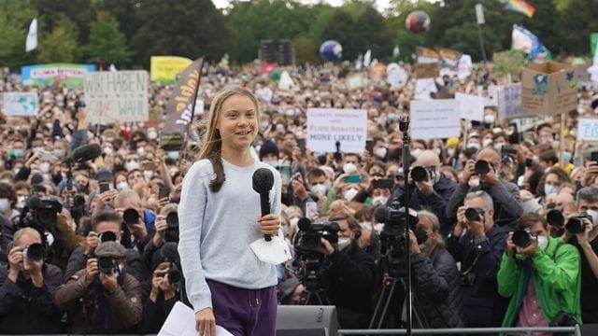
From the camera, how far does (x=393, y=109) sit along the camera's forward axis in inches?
1605

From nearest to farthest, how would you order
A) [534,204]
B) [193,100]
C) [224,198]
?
[224,198], [534,204], [193,100]

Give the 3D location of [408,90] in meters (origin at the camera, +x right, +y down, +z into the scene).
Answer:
(3.57, -2.54, 61.85)

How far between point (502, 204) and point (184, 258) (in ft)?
20.3

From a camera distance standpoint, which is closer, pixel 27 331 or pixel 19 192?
pixel 27 331

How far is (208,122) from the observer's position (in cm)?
790

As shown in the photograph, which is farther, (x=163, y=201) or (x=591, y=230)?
(x=163, y=201)

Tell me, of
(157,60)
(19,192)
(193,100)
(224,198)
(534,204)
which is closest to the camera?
(224,198)

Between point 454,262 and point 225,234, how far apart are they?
17.2 feet

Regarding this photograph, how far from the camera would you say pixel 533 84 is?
24.4 meters

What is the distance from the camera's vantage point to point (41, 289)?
1220cm

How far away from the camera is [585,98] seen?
48.3 m

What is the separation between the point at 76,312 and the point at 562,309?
3.14 meters

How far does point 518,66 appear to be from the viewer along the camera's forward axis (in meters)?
75.8

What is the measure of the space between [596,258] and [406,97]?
132ft

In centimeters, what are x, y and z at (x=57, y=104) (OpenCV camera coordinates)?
(-662, -175, 5212)

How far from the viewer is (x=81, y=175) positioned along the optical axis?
20625 mm

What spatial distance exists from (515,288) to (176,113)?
10.6 m

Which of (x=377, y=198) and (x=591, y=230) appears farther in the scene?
(x=377, y=198)

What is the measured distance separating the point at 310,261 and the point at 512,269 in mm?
1297

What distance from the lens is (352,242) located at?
13245 mm

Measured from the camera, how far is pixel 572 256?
11928 mm

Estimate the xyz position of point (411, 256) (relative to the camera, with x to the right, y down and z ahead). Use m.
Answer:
(0.73, 0.57, 12.29)
